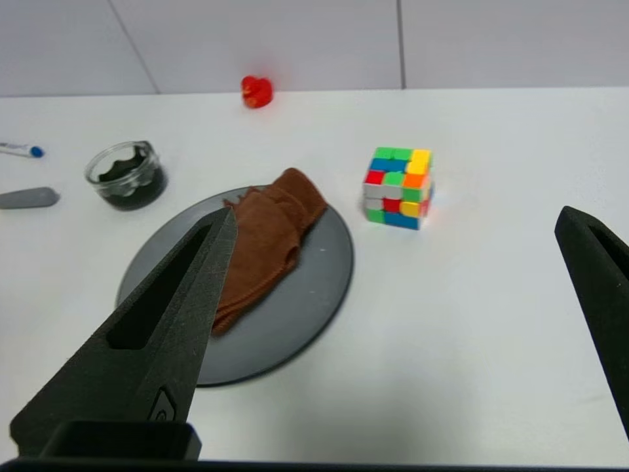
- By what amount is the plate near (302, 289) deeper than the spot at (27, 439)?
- Approx. 32 cm
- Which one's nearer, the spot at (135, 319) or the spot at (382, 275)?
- The spot at (135, 319)
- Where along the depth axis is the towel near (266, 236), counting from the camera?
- Approx. 40 cm
